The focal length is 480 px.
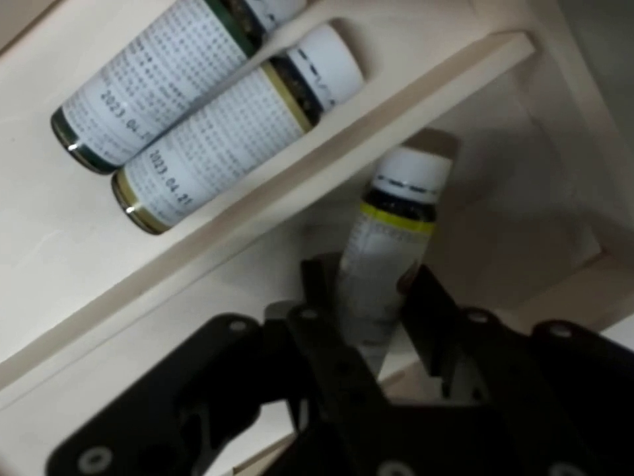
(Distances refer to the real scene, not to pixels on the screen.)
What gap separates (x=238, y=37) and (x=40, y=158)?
0.075 metres

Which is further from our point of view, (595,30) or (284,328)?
(595,30)

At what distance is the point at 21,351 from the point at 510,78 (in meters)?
0.189

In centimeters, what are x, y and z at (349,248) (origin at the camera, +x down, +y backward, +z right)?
(0.3, -15.1, 1.0)

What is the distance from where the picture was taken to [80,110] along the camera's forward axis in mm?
129

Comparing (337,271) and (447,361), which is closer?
(447,361)

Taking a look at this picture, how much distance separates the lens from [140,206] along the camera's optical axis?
0.444ft

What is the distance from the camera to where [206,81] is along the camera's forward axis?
0.434ft

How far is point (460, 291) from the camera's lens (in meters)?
0.175

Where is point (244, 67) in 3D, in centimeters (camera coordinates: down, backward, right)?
(-5.0, -14.2, -2.1)

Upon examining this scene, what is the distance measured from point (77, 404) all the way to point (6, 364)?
0.029m

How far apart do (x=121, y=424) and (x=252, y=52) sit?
0.328ft

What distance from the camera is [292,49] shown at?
132 mm

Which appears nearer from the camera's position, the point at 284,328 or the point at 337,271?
the point at 284,328

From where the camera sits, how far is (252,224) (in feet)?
0.477

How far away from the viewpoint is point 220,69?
13.1cm

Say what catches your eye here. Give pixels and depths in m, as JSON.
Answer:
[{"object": "divider", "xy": [215, 242], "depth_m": 0.147}, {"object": "yellow-banded bottle", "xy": [384, 254], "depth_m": 0.144}]

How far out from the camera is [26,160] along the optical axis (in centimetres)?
14.8
